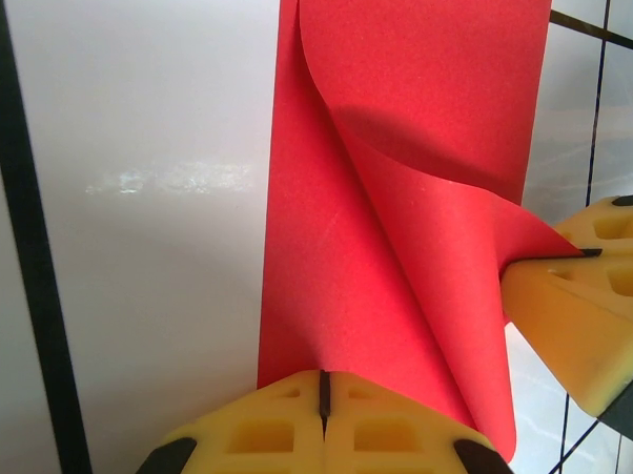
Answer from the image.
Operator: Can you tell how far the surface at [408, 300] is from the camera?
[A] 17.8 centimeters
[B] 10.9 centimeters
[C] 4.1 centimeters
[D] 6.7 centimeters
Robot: B
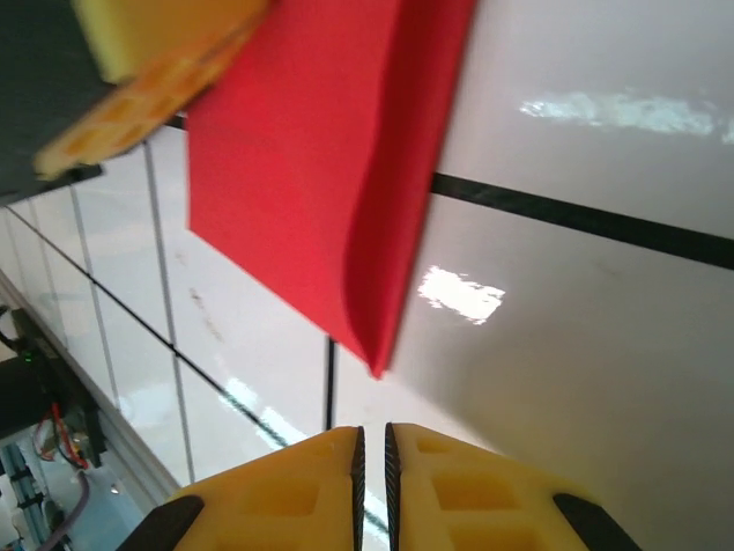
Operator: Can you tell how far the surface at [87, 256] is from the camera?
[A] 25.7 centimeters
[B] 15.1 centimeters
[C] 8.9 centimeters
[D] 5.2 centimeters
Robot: A
